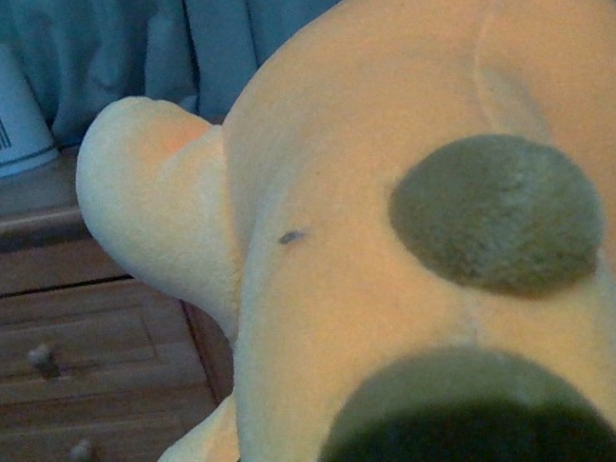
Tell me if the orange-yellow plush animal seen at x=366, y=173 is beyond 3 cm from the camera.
yes
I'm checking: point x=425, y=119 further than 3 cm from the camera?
yes
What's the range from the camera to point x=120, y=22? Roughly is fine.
around 84 cm
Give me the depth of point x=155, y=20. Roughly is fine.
around 84 cm
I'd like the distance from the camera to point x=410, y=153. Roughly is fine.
around 7 cm
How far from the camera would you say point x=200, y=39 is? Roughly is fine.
around 83 cm
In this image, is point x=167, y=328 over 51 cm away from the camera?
yes
